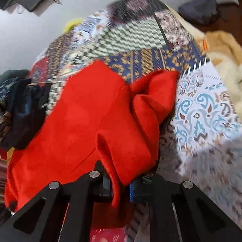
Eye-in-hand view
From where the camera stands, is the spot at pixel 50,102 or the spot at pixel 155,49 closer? the spot at pixel 155,49
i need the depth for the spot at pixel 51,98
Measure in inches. 13.7 inches
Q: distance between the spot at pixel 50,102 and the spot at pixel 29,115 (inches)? 3.0 inches
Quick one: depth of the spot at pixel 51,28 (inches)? 38.0 inches
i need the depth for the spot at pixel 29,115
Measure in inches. 12.3 inches
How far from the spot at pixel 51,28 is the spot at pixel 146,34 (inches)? 49.3 inches
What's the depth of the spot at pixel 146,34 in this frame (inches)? 12.9 inches
